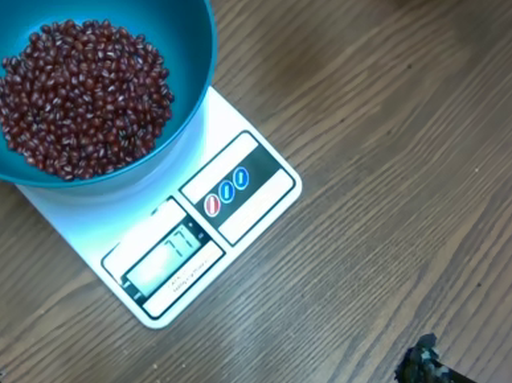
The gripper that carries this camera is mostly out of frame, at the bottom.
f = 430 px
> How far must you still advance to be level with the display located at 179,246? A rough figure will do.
It's 7 inches.
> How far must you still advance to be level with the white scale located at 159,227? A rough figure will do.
It's 8 inches.
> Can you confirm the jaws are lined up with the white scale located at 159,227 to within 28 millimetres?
no
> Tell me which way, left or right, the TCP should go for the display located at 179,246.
Looks like left.
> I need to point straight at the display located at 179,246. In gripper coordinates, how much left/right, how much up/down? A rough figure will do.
Move the gripper 1 inch left and 3 inches down.
